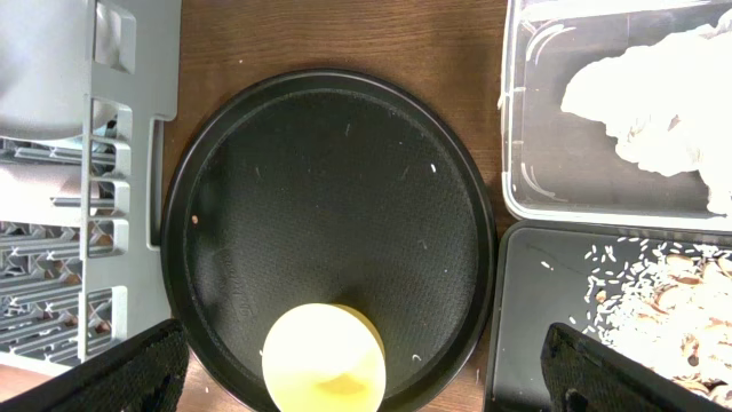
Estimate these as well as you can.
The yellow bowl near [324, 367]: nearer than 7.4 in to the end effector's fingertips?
No
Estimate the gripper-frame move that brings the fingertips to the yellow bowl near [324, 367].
Left 1.6 in / down 9.4 in / forward 8.1 in
